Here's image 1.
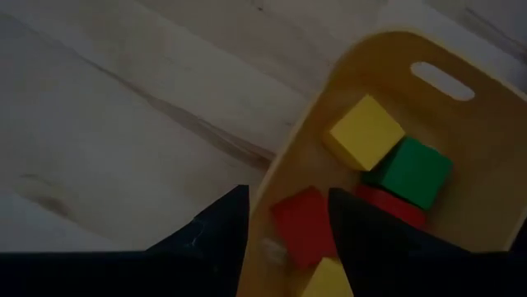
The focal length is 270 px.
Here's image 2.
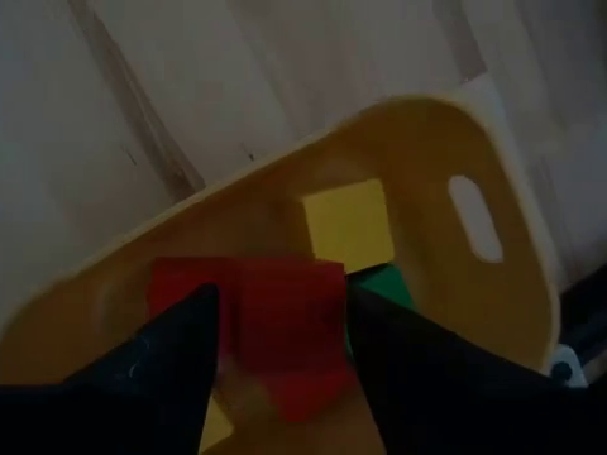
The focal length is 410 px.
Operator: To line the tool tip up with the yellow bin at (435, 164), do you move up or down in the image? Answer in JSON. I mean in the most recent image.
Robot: {"value": "up"}
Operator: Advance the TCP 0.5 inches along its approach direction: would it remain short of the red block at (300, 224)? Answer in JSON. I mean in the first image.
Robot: {"value": true}
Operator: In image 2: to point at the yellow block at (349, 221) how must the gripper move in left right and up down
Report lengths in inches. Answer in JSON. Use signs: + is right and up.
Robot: {"right_in": 0.9, "up_in": 0.4}
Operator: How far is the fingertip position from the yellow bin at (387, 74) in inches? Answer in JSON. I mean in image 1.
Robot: {"value_in": 3.3}
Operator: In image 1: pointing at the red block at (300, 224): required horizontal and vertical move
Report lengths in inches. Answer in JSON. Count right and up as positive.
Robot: {"right_in": 0.3, "up_in": -1.3}
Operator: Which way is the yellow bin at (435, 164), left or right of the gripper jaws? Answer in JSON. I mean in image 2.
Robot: {"value": "right"}
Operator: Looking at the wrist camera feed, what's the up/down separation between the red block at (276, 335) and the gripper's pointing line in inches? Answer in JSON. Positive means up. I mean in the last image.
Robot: {"up_in": -0.1}
